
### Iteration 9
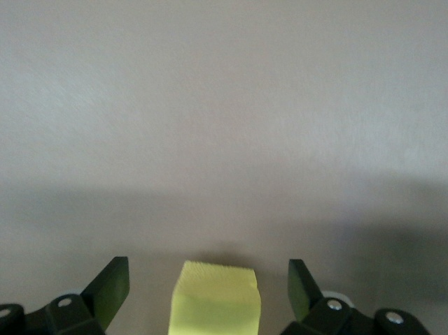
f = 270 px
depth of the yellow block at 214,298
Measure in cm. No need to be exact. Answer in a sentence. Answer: It's roughly 17 centimetres from the lens.

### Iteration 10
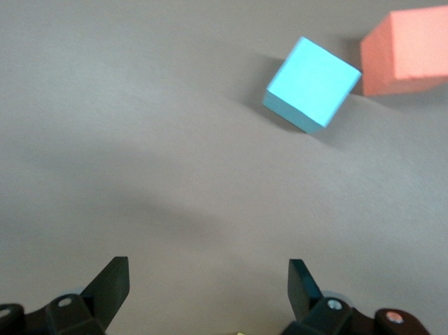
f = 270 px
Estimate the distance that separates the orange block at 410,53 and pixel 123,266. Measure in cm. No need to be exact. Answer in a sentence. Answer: They're about 28 centimetres apart.
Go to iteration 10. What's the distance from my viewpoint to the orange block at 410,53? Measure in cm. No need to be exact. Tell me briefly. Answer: About 24 centimetres from the camera.
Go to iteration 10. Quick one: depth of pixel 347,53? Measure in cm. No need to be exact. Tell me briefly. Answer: Somewhere near 30 centimetres.

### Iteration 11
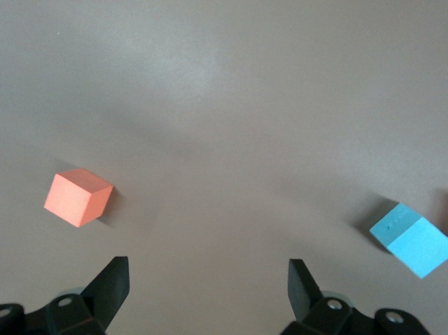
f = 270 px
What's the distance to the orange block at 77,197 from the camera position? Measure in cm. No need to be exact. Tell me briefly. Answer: Estimated at 39 centimetres.
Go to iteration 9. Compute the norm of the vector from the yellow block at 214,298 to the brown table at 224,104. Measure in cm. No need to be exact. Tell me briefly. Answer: About 15 centimetres.
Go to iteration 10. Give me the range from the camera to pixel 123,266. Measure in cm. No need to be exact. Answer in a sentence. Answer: Pixel 123,266 sits about 14 centimetres away.
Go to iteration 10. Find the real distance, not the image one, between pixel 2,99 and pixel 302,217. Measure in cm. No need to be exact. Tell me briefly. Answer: Around 38 centimetres.
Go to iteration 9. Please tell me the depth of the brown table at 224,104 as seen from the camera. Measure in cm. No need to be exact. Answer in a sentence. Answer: It's about 23 centimetres away.
